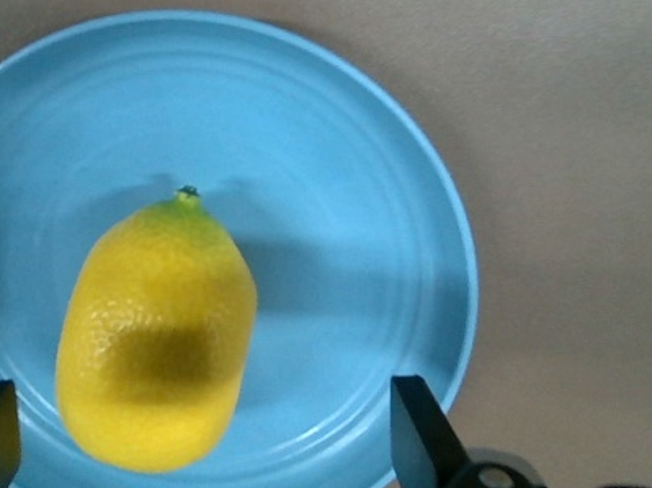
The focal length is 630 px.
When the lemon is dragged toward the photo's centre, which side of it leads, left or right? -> right
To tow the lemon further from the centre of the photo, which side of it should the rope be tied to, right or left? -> left
